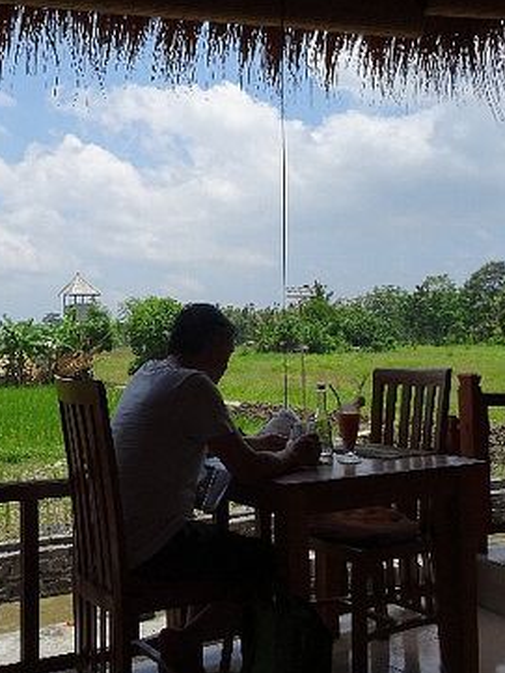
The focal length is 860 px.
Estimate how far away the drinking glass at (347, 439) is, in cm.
247.3
